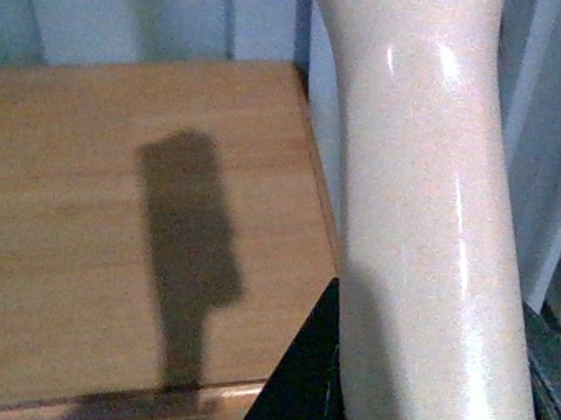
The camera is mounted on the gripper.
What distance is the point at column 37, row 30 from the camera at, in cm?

It's 74.0 centimetres away.

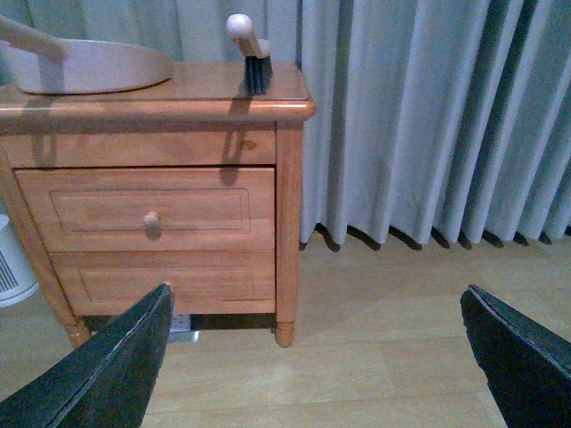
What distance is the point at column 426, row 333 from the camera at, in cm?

It's 80.1 centimetres away.

